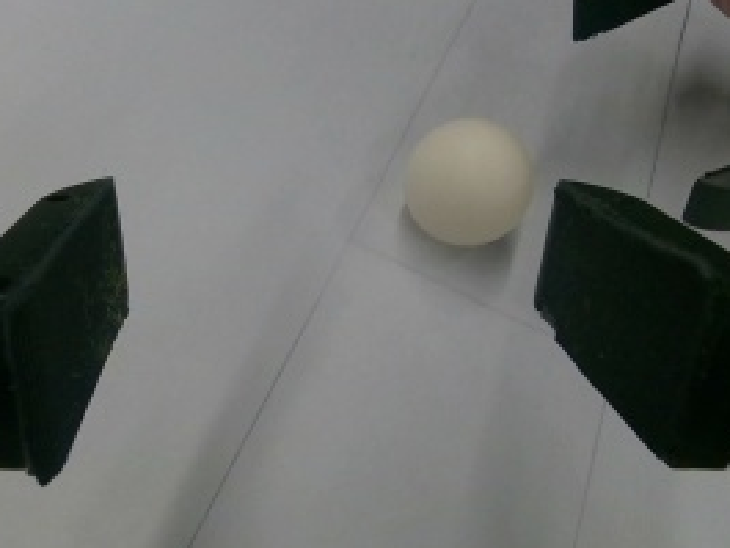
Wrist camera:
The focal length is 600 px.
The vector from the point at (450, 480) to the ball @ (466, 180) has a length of 85 millimeters.
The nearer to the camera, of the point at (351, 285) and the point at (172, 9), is the point at (351, 285).
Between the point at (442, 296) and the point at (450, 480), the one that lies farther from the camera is the point at (442, 296).
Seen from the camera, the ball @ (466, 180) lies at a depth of 179 millimeters.
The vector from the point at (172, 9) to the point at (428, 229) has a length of 146 millimeters.
